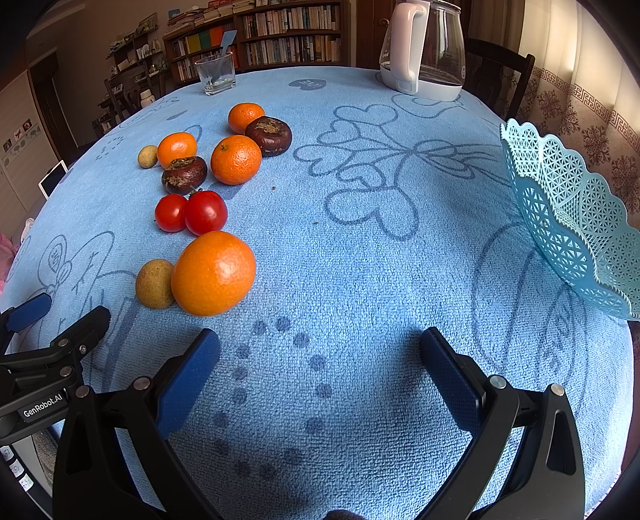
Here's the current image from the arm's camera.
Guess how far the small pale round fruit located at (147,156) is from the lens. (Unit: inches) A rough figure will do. 8 inches
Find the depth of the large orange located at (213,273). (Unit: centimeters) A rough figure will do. 10 centimeters
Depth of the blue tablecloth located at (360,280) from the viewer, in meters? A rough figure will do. 0.13 meters
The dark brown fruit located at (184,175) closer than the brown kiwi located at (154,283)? nope
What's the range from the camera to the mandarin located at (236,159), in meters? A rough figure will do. 0.16 meters
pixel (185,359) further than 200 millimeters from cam nope
